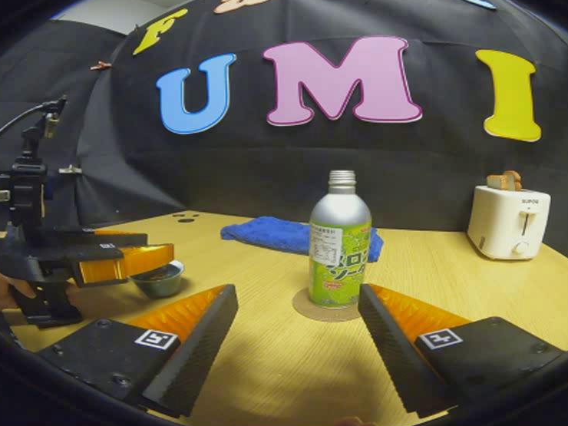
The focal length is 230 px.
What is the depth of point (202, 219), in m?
0.662
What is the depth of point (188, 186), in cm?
69.5
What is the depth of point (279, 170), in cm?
58.5
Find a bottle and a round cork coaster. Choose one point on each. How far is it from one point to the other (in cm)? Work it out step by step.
Bottle: pixel (339, 216), depth ≈ 22.3 cm
Round cork coaster: pixel (329, 315), depth ≈ 23.0 cm
Offset across the image ≈ 12.5 cm
Depth offset = 23.0 - 22.3 = 0.7 cm
Straight-line distance = √(offset across the image² + depth offset²) = √(12.5² + 0.7²) = 12.5 cm
